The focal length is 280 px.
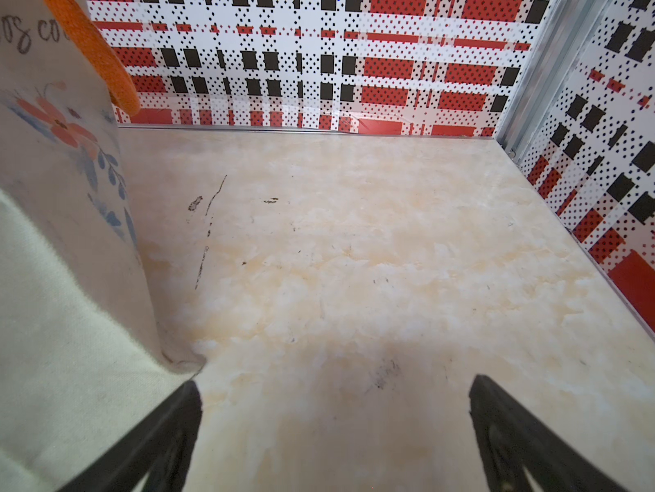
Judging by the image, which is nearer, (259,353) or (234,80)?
(259,353)

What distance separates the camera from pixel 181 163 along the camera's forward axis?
0.333 meters

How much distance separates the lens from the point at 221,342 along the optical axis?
0.600ft

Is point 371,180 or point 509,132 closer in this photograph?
point 371,180

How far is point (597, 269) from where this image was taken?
24.7cm

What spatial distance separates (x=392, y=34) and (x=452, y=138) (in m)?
0.154

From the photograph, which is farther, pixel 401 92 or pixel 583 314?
pixel 401 92

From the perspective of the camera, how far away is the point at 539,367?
7.33 inches

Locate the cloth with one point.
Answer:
[19, 255]

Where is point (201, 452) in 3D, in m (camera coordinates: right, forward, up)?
(-0.067, 0.148, -0.102)

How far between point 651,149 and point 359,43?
33.6 cm

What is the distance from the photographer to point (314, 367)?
17.6cm

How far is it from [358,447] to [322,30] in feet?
1.400

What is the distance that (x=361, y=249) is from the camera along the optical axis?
0.248 m

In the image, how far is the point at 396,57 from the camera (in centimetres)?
37.9

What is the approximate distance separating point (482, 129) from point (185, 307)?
0.470m

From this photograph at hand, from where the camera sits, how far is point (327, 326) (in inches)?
7.65

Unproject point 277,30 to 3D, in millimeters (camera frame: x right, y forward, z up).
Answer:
(-66, 364, 268)
